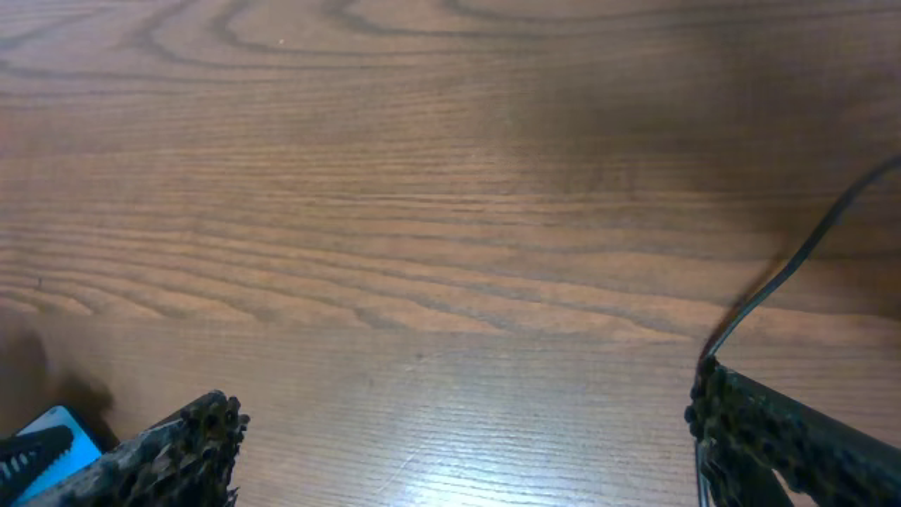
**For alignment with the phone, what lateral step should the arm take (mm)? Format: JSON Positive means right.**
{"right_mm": -307}

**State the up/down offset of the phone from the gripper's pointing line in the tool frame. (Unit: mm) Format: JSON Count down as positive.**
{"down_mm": 193}

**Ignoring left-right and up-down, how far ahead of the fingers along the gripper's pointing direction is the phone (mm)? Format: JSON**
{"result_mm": 188}

